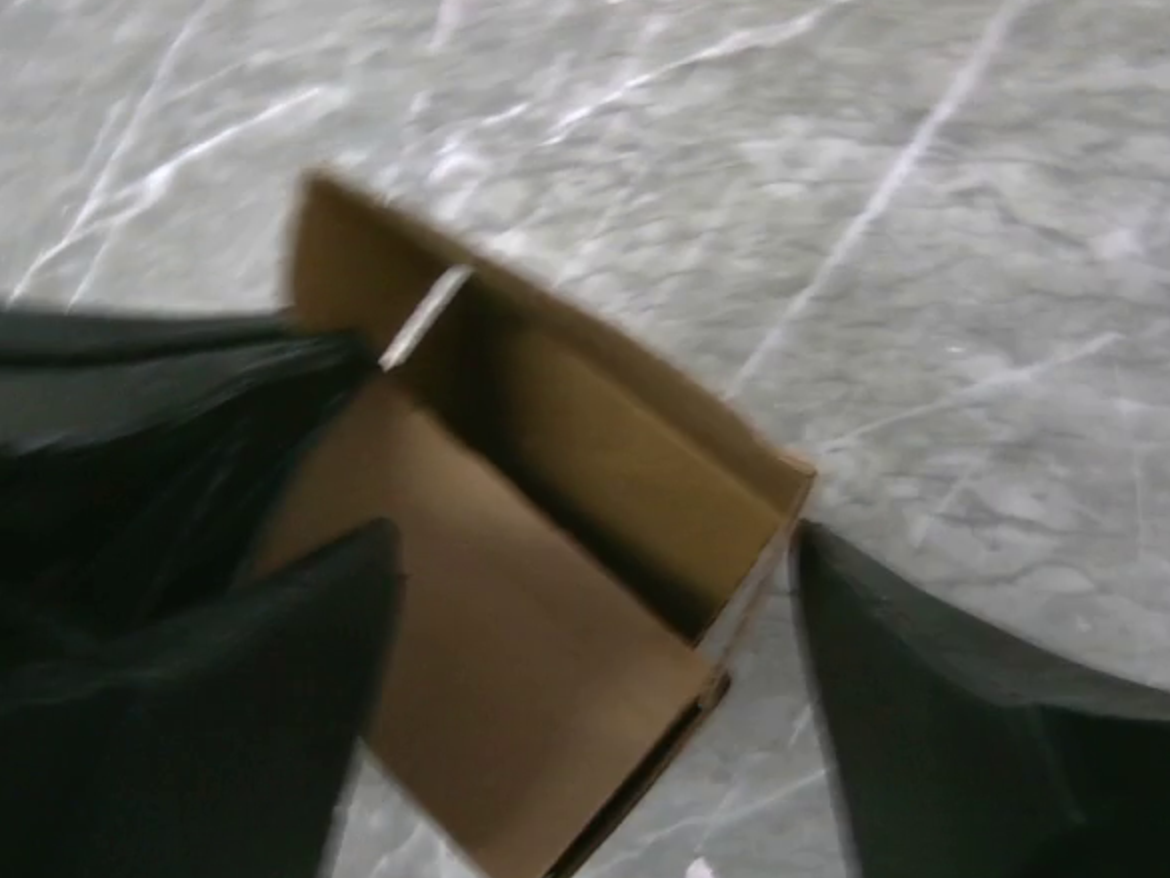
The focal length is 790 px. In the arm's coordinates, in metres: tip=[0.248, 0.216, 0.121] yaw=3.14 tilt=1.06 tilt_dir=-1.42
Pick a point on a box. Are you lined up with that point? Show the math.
Box: pixel (595, 519)
Going straight down, the gripper lands at: (642, 547)
Gap right in the image ≈ -0.013 m
Gap up in the image ≈ 0.007 m
Image right, in the arm's axes = (cos(yaw), sin(yaw)) = (cos(3.14), sin(3.14)) = (-1.000, 0.002)
Image up, in the arm's axes = (-sin(yaw), cos(yaw)) = (-0.002, -1.000)
Move = gap right × image right + gap up × image up = -0.013 × (-1.000, 0.002) + 0.007 × (-0.002, -1.000) = (0.013, -0.007) m
Target = tip + move = (0.248, 0.216) + (0.013, -0.007) = (0.261, 0.209) m
Distance to move = √(0.013² + (-0.007)²) = 0.015 m
Lined up (within 0.02 m)? 0.015 < 0.02, so yes
